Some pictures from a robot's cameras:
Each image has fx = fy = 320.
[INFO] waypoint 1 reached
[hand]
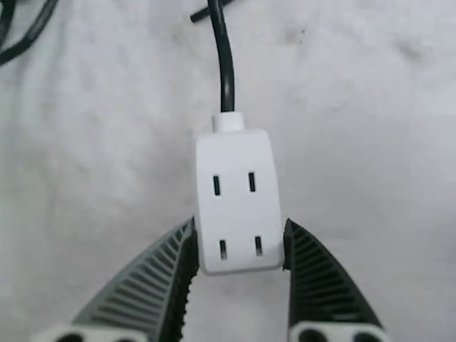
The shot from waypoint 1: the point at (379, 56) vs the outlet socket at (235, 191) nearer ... outlet socket at (235, 191)
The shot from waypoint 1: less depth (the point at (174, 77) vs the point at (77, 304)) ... point at (174, 77)
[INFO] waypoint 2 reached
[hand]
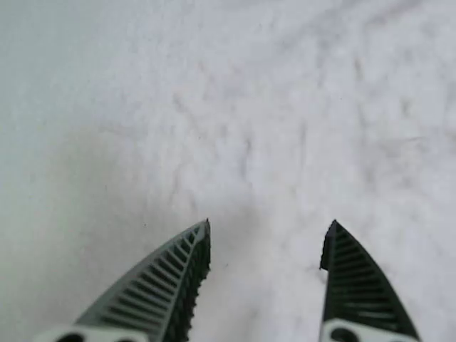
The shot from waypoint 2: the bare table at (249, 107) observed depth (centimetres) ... 19.3
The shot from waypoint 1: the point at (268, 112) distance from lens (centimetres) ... 16.4
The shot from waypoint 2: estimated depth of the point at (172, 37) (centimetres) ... 21.8
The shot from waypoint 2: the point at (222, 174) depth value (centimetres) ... 18.5
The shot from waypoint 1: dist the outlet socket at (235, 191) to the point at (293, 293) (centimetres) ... 3.5
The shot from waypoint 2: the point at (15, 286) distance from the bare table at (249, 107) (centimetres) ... 17.7
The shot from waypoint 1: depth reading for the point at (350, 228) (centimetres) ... 17.0
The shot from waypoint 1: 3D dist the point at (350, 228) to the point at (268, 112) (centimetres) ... 7.5
